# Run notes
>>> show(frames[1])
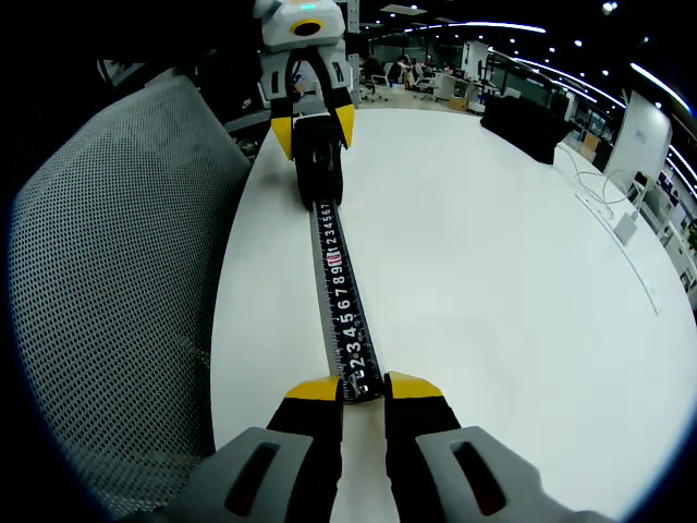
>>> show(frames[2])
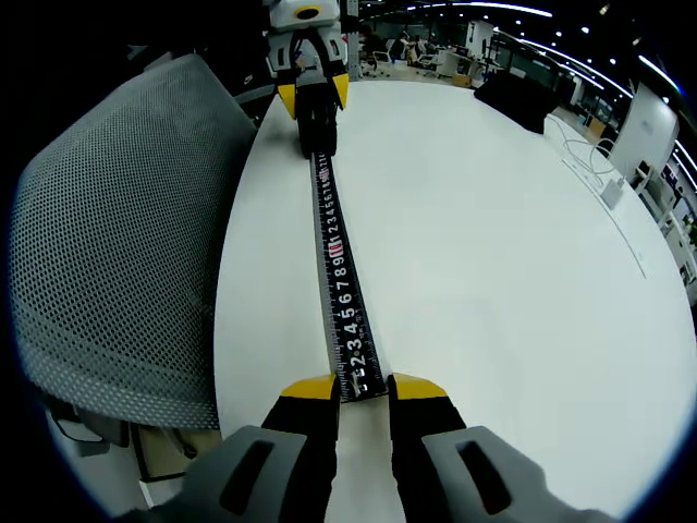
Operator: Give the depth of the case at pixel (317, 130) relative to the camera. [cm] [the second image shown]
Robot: 22.2
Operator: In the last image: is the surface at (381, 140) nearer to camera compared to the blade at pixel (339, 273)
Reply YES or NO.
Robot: NO
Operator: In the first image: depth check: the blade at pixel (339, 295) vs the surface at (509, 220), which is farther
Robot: surface at (509, 220)
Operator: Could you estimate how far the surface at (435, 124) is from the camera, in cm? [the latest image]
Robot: 31.2
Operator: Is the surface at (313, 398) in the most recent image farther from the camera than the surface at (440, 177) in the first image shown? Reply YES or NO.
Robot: NO
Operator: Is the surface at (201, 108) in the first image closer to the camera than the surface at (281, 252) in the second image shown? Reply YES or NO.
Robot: NO
